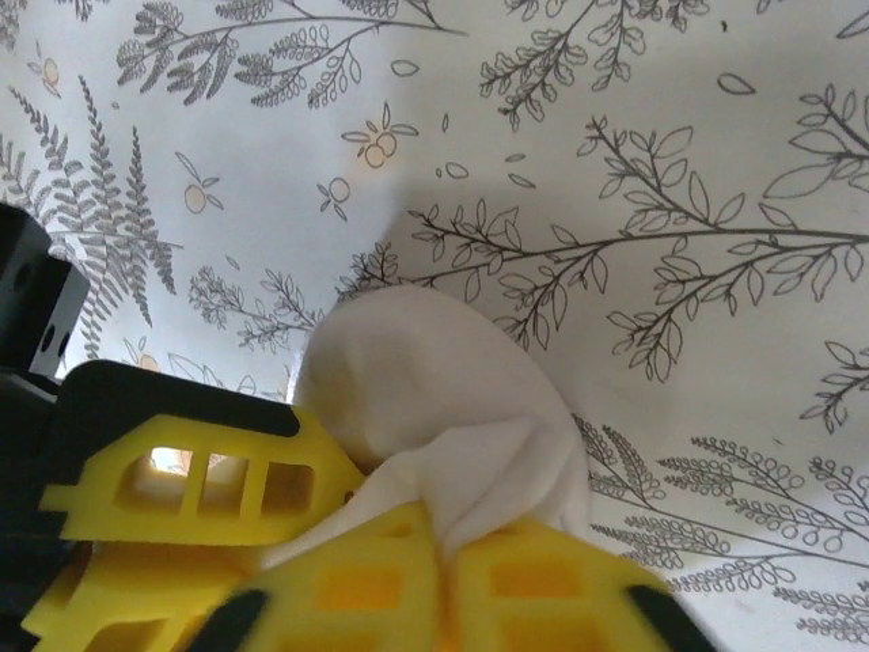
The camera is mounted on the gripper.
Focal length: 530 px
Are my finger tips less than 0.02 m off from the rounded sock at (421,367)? No
